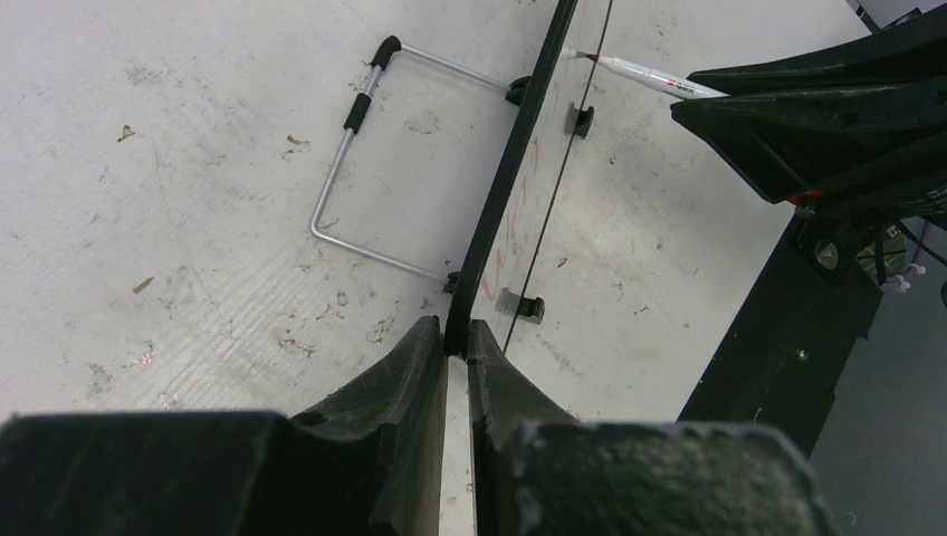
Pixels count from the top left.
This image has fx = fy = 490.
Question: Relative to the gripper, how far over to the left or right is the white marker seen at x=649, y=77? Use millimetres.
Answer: Right: 102 mm.

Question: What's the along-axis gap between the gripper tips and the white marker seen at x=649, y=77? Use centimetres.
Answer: Around 17.2 cm.

